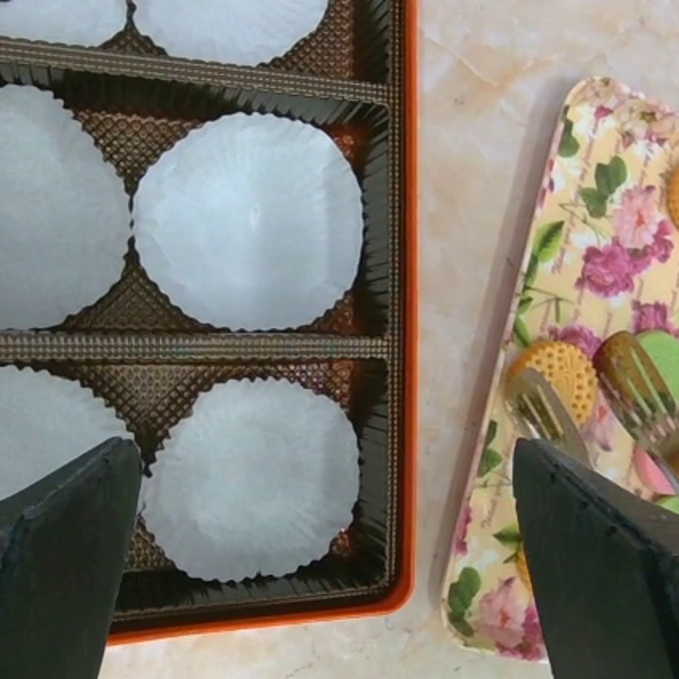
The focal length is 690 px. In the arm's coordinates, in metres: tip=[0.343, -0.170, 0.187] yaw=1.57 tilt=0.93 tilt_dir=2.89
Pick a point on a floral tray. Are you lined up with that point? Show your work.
Floral tray: at (607, 277)
Going straight down, the gripper lands at: (211, 420)
Error right in the picture ≈ 0.212 m
Error up in the picture ≈ 0.073 m
Picture right, in the arm's axes = (cos(yaw), sin(yaw)) = (cos(1.57), sin(1.57)) = (0.001, 1.000)
Picture up, in the arm's axes = (-sin(yaw), cos(yaw)) = (-1.000, 0.001)
Move = error right * picture right + error up * picture up = 0.212 * (0.001, 1.000) + 0.073 * (-1.000, 0.001) = (-0.073, 0.212) m
Goal = tip + move = (0.343, -0.170) + (-0.073, 0.212) = (0.270, 0.042) m
Distance to move = sqrt((-0.073)^2 + 0.212^2) = 0.224 m
Lined up (within 0.02 m)? 0.224 >= 0.02, so no
